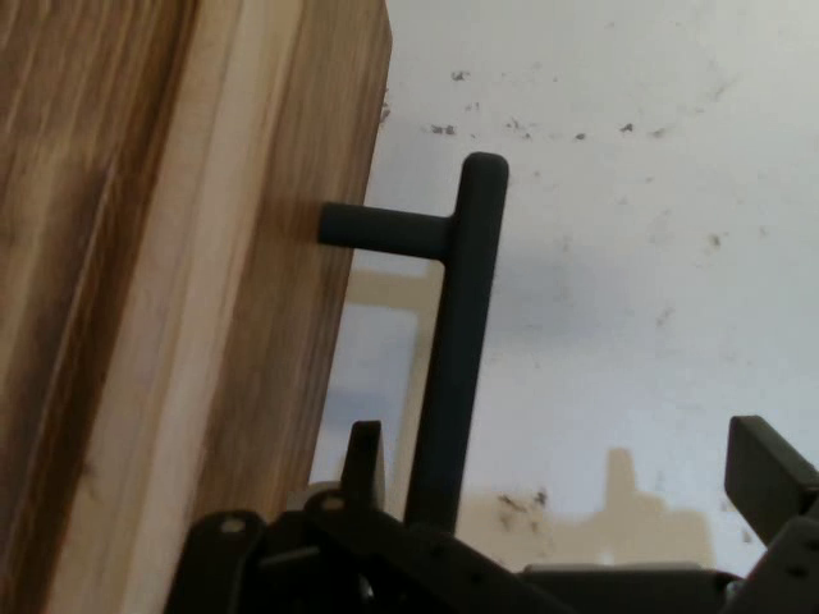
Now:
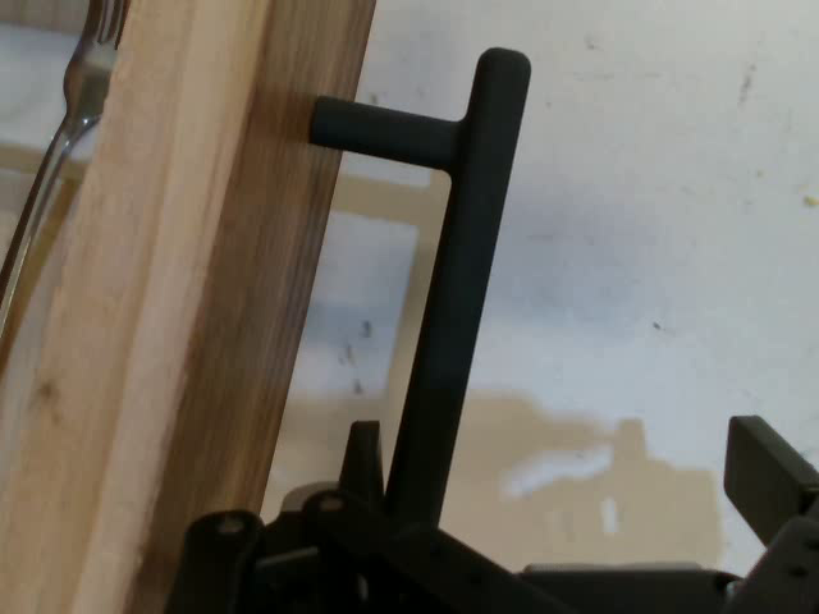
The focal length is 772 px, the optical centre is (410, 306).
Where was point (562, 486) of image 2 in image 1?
out of view
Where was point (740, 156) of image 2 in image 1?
out of view
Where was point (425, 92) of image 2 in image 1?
[772, 230]
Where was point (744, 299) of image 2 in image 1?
out of view
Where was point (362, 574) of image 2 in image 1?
on the gripper
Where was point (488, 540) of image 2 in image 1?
out of view
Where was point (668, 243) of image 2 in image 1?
out of view
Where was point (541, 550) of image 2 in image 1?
out of view
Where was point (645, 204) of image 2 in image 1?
out of view
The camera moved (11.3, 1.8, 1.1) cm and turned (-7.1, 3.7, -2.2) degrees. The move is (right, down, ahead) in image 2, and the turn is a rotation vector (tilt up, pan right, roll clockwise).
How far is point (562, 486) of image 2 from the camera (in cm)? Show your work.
Match in image 1: out of view, so can't triangulate
Depth ~ 26.3 cm
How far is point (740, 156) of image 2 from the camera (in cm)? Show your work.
Match in image 1: out of view, so can't triangulate
Depth ~ 27.4 cm
